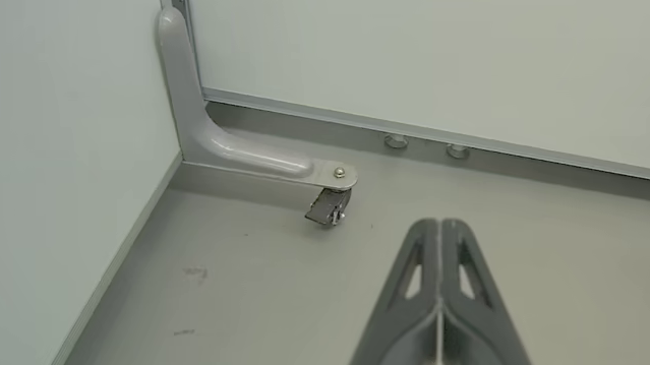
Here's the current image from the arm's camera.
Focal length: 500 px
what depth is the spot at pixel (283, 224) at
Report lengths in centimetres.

Depth: 67.5 cm.

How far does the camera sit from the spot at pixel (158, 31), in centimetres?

I'd estimate 52.2 cm.

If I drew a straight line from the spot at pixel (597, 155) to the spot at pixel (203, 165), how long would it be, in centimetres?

54.7 cm

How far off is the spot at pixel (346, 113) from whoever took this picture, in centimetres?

I'd estimate 71.9 cm.

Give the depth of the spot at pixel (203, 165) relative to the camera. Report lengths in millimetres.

Somewhere near 633 mm.

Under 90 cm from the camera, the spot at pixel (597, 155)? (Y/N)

Y

